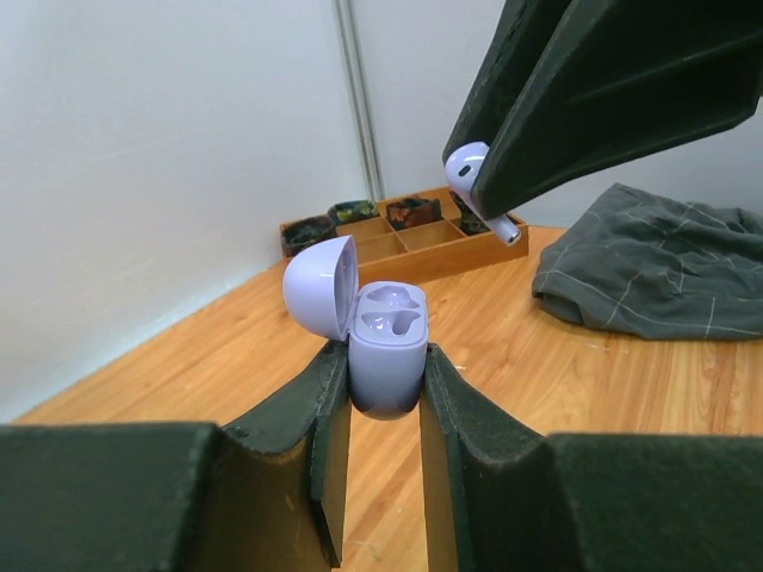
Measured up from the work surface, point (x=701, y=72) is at 28.4 cm.
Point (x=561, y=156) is 26.9 cm above the work surface.
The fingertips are 21.9 cm off the work surface.
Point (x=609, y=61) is 29.2 cm above the work surface.
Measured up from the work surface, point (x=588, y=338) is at 0.0 cm.
